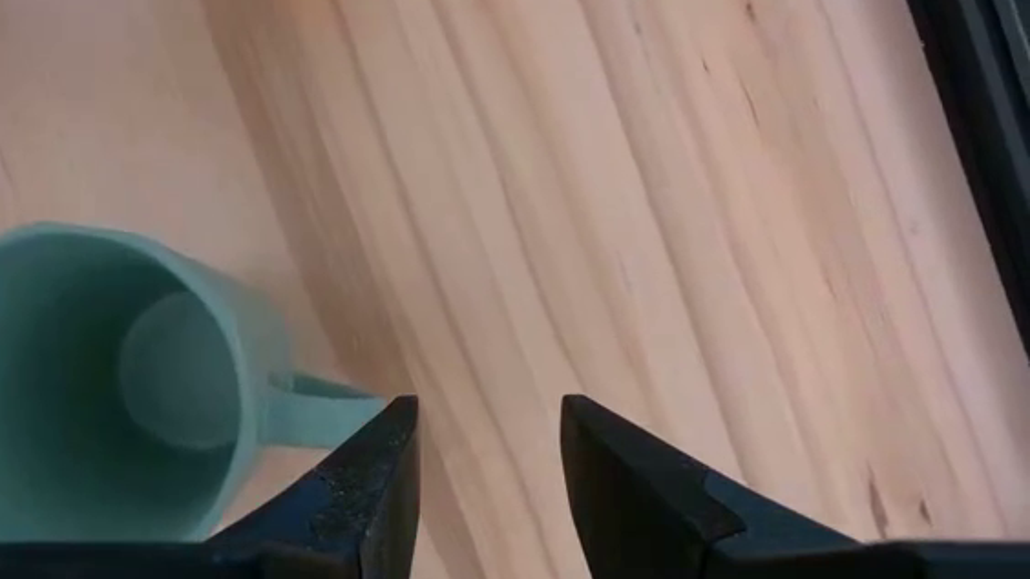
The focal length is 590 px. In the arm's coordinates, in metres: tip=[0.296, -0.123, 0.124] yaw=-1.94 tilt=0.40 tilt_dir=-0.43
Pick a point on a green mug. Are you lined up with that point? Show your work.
Green mug: at (90, 384)
Going straight down, the gripper lands at: (458, 373)
Error right in the picture ≈ -0.131 m
Error up in the picture ≈ -0.002 m
Picture right, in the arm's axes = (cos(yaw), sin(yaw)) = (cos(-1.94), sin(-1.94)) = (-0.361, -0.933)
Picture up, in the arm's axes = (-sin(yaw), cos(yaw)) = (0.933, -0.361)
Move = error right * picture right + error up * picture up = -0.131 * (-0.361, -0.933) + (-0.002) * (0.933, -0.361) = (0.045, 0.123) m
Goal = tip + move = (0.296, -0.123) + (0.045, 0.123) = (0.341, 0.000) m
Length of the move = sqrt(0.045^2 + 0.123^2) = 0.131 m
Lined up (within 0.02 m)? 0.131 >= 0.02, so no
